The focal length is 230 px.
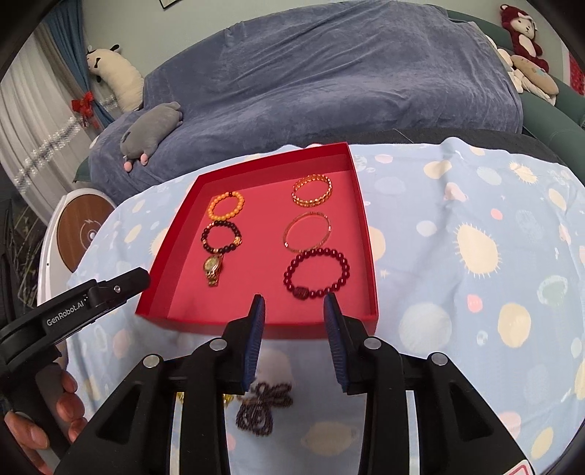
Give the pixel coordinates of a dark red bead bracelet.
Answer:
[292, 285]

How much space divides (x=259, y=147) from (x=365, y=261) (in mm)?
731

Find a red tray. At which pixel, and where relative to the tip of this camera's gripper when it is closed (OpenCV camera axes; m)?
[263,204], offset (-0.044, -0.096, 0.187)

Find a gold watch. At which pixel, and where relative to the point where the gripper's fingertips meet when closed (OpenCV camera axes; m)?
(213, 268), offset (-0.094, -0.011, 0.121)

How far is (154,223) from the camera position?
0.391m

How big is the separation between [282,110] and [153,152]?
0.673 metres

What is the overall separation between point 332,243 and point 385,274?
2.66 inches

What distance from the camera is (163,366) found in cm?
6.5

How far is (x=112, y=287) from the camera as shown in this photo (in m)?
0.114

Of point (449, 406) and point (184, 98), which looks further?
point (184, 98)

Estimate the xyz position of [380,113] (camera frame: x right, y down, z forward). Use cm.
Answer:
(31.2, -47.9, 67.5)

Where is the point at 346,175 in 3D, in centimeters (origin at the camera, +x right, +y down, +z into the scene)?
(7.4, -10.0, 30.6)

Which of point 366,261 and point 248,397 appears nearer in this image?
point 248,397

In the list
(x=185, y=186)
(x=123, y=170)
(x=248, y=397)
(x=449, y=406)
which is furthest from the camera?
(x=123, y=170)

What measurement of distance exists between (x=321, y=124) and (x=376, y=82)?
0.351 m

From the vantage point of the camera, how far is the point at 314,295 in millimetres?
209

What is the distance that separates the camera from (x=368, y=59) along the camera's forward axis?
75.8 cm

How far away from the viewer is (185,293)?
256 mm

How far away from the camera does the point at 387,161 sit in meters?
0.310

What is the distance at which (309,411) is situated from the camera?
0.480 feet
